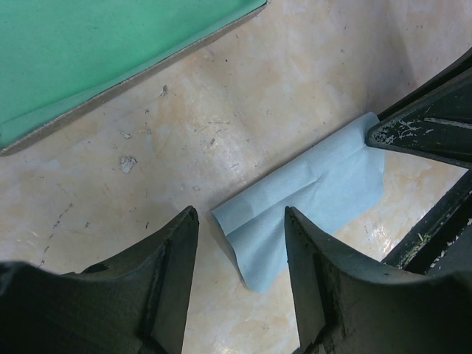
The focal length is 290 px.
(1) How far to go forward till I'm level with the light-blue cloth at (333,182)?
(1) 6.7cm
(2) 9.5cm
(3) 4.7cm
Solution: (3) 4.7cm
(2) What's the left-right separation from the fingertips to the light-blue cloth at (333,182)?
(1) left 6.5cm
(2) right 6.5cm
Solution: (2) right 6.5cm
